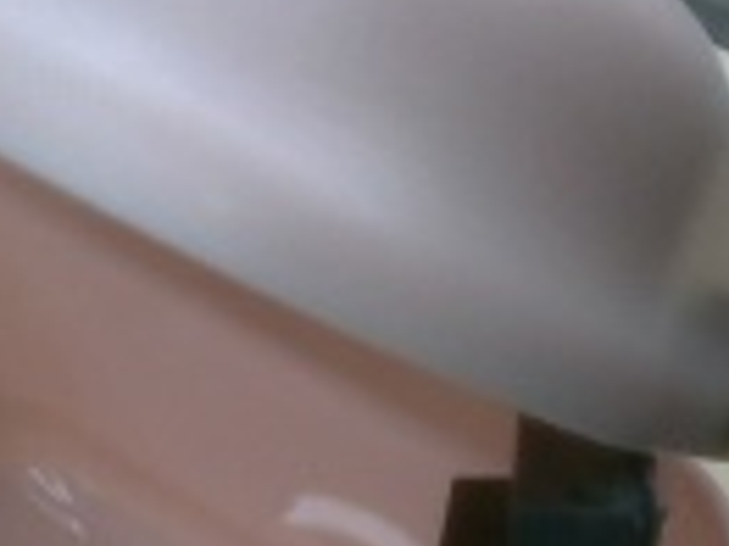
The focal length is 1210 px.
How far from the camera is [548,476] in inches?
3.17

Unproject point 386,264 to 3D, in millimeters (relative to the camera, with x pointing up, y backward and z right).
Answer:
(0, -73, 2)

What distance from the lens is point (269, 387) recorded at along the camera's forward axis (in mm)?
290

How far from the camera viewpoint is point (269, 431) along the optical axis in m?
0.30

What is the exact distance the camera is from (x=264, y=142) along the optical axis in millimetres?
72

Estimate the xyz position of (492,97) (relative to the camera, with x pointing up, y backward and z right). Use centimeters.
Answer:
(1.0, -7.2, 0.8)

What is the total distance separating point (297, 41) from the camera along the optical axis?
71mm

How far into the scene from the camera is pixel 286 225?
0.07m

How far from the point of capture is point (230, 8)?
0.07 meters

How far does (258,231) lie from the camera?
0.239ft

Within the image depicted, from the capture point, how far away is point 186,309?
0.955 ft

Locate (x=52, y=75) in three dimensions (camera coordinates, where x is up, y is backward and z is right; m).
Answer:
(0.011, -0.074, -0.017)
